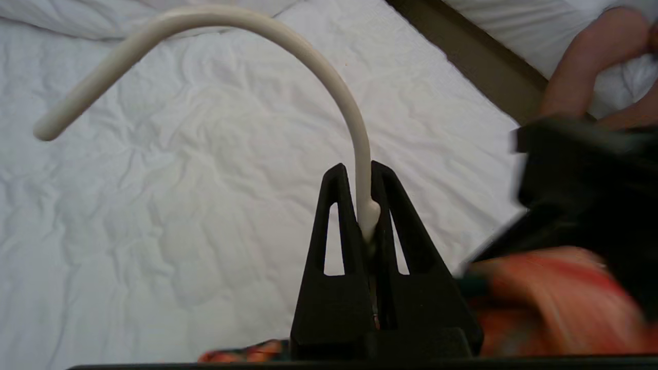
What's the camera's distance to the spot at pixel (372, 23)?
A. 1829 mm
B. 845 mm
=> B. 845 mm
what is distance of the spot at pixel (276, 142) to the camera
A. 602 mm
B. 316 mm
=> A. 602 mm
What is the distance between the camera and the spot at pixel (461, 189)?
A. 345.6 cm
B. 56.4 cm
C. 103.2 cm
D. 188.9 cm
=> B. 56.4 cm
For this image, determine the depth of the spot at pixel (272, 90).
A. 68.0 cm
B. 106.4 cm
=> A. 68.0 cm
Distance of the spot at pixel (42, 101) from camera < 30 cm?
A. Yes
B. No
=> B. No
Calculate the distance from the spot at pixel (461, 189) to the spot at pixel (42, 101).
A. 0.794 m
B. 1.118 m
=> A. 0.794 m
